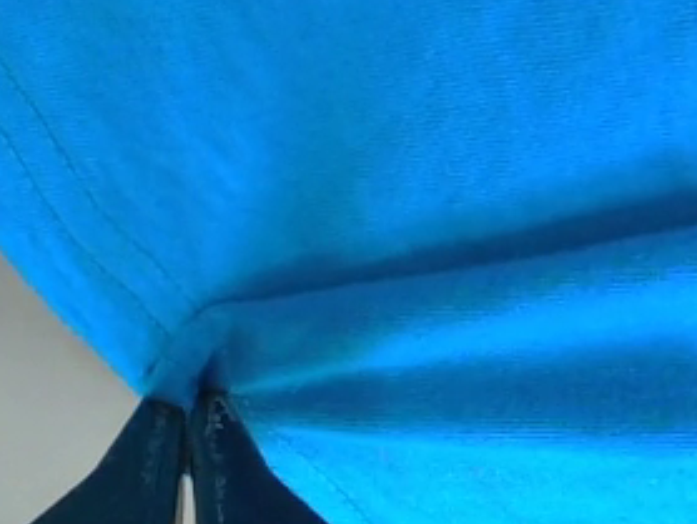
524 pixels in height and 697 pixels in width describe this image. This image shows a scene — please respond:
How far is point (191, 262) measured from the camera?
5.16 inches

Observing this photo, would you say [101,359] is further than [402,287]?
Yes

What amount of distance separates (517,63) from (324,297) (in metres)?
0.040

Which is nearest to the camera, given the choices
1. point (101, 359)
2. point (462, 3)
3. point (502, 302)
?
point (462, 3)

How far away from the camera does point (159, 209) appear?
0.125 metres

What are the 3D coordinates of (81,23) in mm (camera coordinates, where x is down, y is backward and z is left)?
(-27, -108, 30)

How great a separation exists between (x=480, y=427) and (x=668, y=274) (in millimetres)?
35

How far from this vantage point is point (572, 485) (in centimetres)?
15.4

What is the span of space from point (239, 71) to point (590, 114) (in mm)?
38

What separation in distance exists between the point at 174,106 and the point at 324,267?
0.030 meters

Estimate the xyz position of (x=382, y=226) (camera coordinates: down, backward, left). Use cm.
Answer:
(-0.4, -12.4, -0.4)

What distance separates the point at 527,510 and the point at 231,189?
75 millimetres

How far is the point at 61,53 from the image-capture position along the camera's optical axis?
11.1 cm

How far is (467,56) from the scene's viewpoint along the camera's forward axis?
107mm

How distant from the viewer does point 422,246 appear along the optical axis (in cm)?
12.6

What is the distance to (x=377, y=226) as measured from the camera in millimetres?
124

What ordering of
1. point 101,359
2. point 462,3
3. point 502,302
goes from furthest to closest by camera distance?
point 101,359 > point 502,302 > point 462,3

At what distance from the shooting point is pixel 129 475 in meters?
0.105

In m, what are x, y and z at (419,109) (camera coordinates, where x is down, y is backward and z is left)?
(-0.017, -0.112, -0.008)

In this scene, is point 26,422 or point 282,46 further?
point 26,422

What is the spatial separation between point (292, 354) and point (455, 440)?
2.8 cm

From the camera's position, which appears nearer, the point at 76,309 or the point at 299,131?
the point at 299,131

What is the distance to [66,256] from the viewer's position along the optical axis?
131 millimetres
